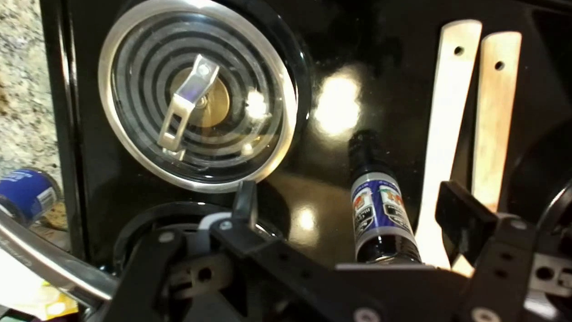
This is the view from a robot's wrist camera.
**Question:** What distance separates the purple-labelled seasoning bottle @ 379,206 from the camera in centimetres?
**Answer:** about 26.6 cm

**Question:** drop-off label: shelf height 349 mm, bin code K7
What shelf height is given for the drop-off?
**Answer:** The shelf height given is 349 mm.

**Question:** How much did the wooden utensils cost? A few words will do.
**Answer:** Can't tell from a photo

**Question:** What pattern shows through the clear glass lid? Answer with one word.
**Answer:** Rings

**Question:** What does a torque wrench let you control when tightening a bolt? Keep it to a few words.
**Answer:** How much torque is applied

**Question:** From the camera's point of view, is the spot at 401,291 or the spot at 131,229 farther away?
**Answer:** the spot at 131,229

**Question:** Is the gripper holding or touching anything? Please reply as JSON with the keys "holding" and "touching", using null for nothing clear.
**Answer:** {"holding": null, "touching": null}

